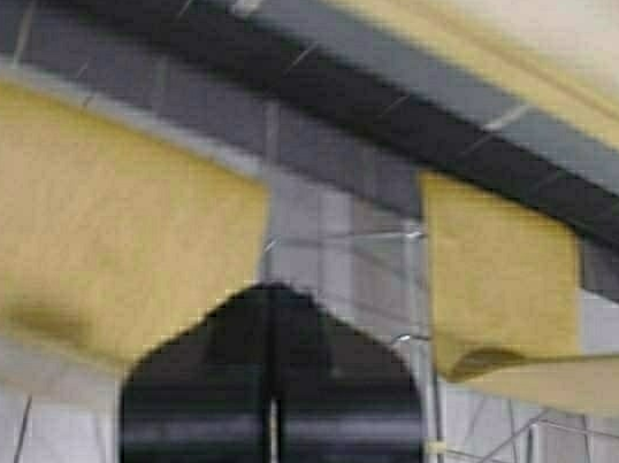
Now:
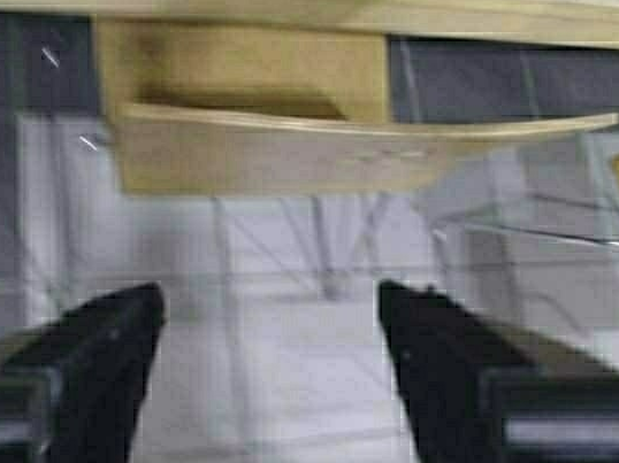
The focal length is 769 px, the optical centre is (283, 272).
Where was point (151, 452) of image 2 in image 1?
out of view
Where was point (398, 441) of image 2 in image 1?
out of view
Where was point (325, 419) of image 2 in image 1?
out of view
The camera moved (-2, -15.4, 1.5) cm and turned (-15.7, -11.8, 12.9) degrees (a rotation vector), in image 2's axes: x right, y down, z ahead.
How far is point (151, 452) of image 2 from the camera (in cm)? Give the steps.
Match in image 1: out of view, so can't triangulate
Depth: about 119.4 cm
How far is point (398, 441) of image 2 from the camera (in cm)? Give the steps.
Match in image 1: out of view, so can't triangulate
Depth: about 132.4 cm
